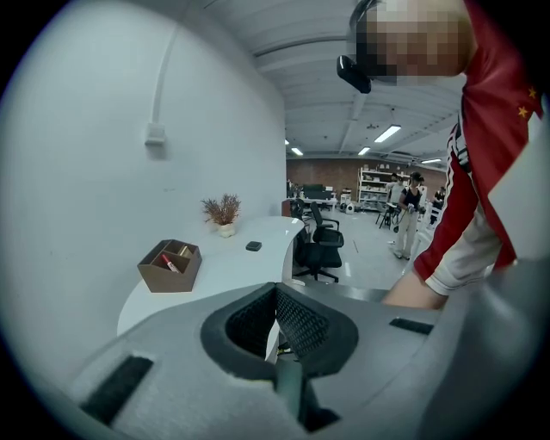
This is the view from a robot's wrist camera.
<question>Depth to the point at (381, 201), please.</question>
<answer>4.93m.</answer>
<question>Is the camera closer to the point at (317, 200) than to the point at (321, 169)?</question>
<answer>Yep.</answer>
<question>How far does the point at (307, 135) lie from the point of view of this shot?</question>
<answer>3.80m.</answer>
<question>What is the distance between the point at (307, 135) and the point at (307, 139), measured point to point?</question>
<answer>0.31m.</answer>
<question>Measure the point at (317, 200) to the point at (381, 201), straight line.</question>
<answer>3.66m.</answer>
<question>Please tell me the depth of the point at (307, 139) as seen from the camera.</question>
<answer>4.10m.</answer>
